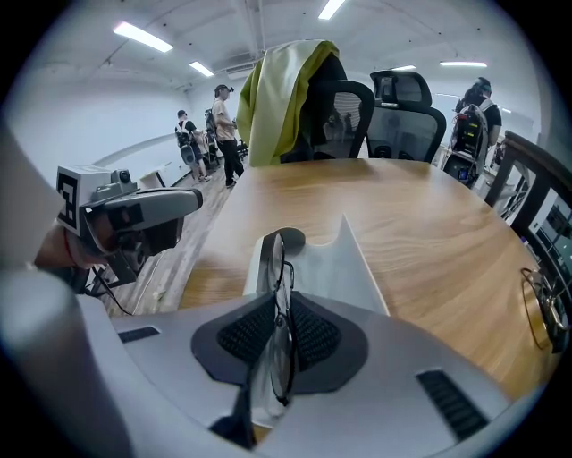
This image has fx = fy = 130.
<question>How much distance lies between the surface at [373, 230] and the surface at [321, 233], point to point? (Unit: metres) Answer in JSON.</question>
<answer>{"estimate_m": 0.078}</answer>
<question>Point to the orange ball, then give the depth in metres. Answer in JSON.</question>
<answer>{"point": null, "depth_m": null}</answer>
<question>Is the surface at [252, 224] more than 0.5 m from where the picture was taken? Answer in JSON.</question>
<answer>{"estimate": false}</answer>
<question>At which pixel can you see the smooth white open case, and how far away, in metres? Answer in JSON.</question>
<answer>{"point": [340, 267], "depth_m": 0.136}</answer>
